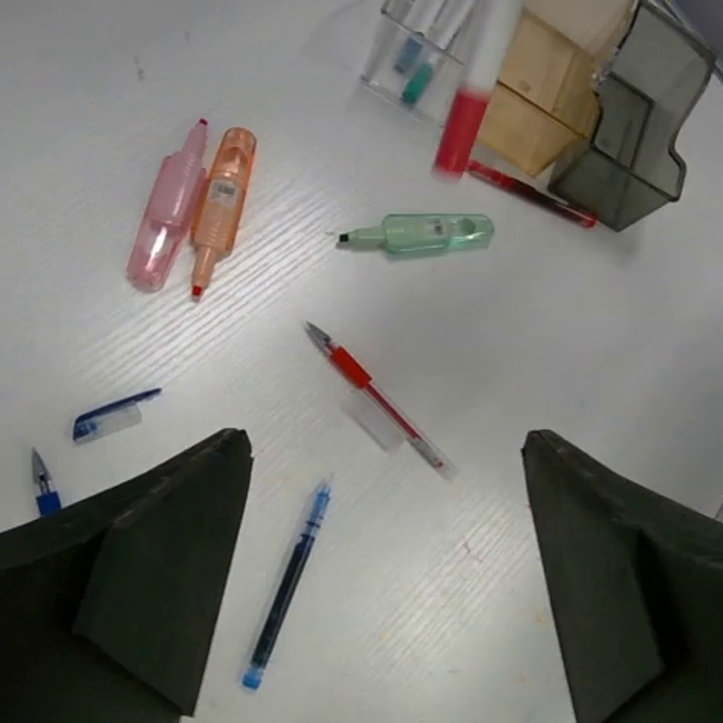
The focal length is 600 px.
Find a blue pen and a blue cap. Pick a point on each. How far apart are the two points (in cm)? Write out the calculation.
Blue pen: at (300, 557), depth ≈ 34.3 cm
Blue cap: at (252, 679), depth ≈ 32.1 cm
Offset across the image ≈ 6.4 cm
Depth offset = 34.3 − 32.1 = 2.2 cm
Straight-line distance = √(offset across the image² + depth offset²) = √(6.4² + 2.2²) = 6.8 cm
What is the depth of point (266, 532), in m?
0.34
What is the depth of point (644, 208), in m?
0.45
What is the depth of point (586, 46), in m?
0.50
